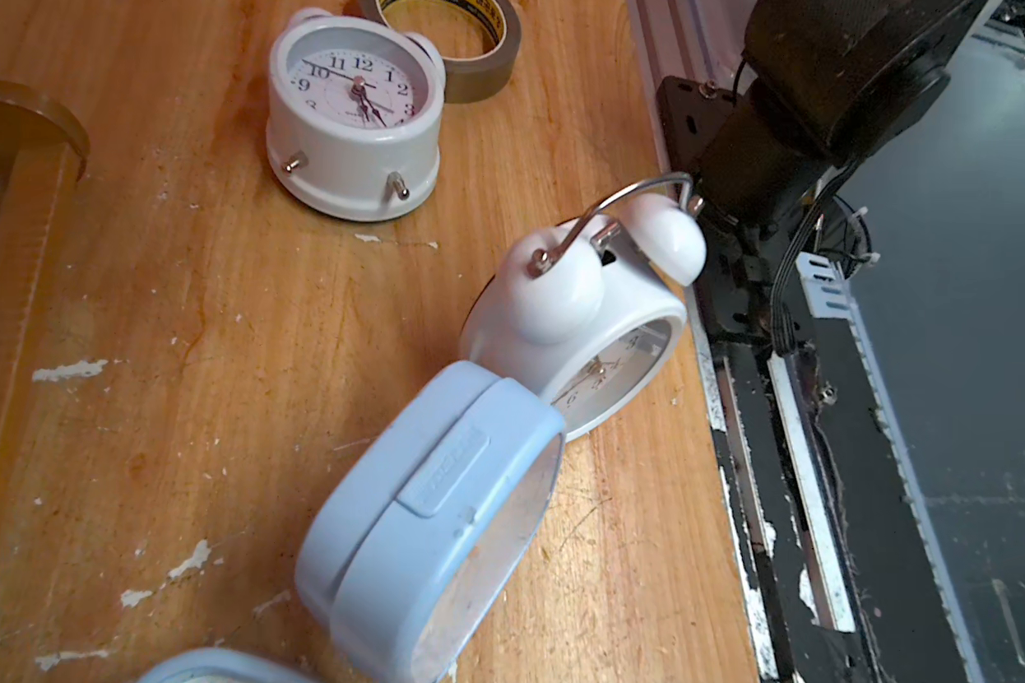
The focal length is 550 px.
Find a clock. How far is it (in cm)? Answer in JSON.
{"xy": [354, 76], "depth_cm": 26.6}
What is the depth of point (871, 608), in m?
0.272
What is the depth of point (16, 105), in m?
0.219
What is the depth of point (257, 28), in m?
0.319
